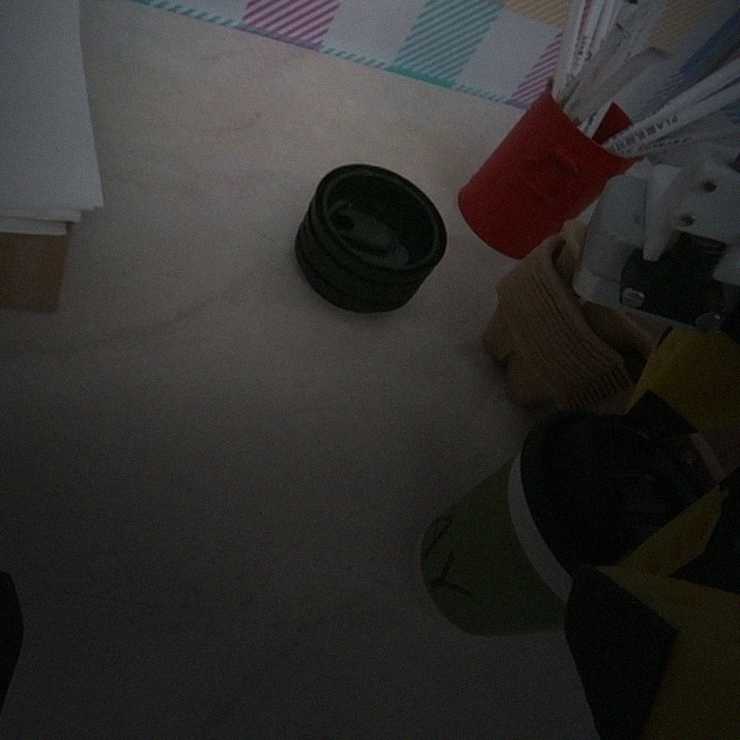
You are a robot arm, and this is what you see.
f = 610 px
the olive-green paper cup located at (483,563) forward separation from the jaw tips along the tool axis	13.2 cm
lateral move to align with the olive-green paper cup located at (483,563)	right: 8.4 cm
